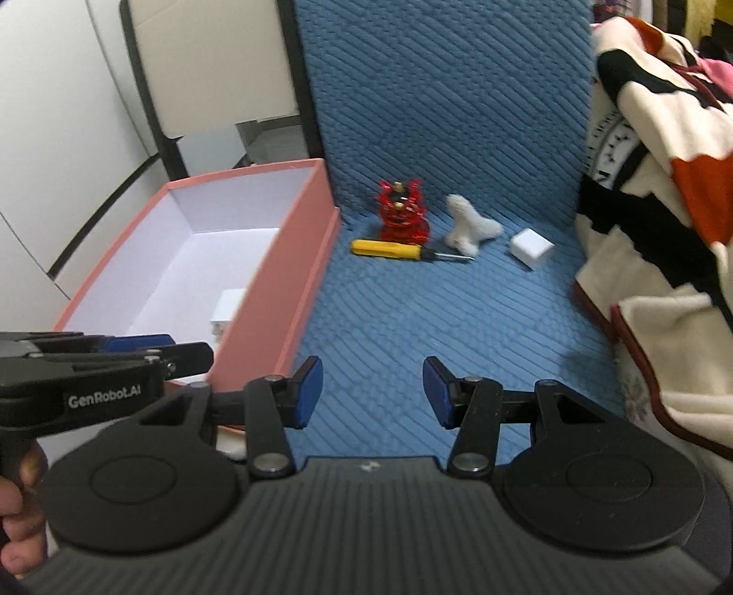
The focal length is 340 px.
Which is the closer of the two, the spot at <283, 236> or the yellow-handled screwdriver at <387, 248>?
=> The spot at <283, 236>, I think.
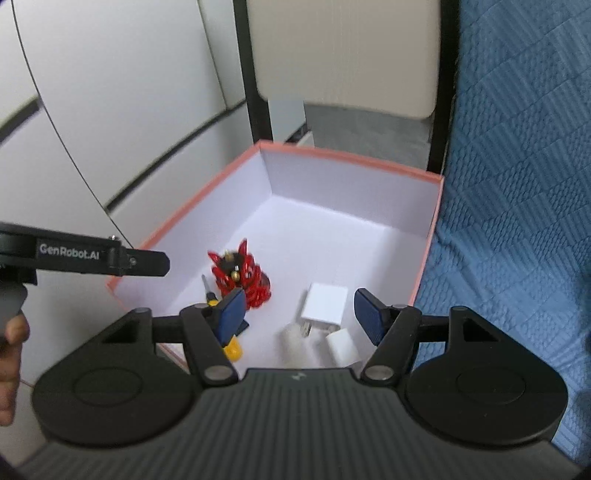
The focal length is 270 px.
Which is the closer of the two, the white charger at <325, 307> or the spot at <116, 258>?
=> The spot at <116, 258>, I think.
